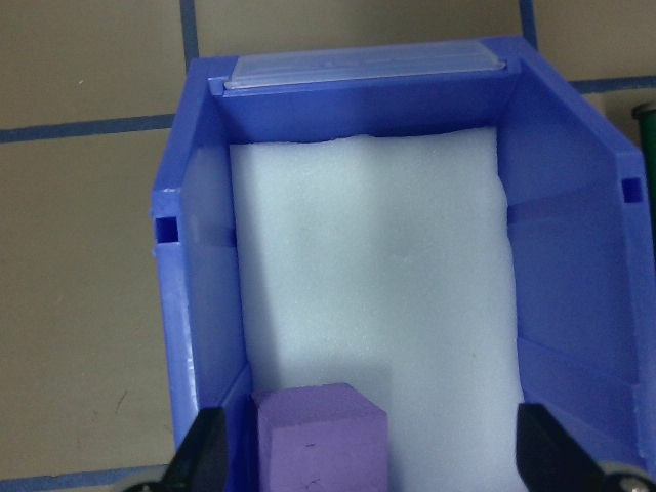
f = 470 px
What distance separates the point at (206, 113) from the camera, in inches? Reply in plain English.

Along the camera's viewing axis, the point at (206, 113) is 9.8 in out.

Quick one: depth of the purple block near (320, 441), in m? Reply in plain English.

The purple block near (320, 441) is at a depth of 0.230 m.

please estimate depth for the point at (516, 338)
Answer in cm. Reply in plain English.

Along the camera's viewing axis, the point at (516, 338) is 30.1 cm out.

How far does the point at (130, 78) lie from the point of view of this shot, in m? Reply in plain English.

The point at (130, 78) sits 0.328 m from the camera.

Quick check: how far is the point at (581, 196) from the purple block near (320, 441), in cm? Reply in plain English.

Taking depth into account, the point at (581, 196) and the purple block near (320, 441) are 17.2 cm apart.

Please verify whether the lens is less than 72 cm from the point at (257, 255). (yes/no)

Yes.

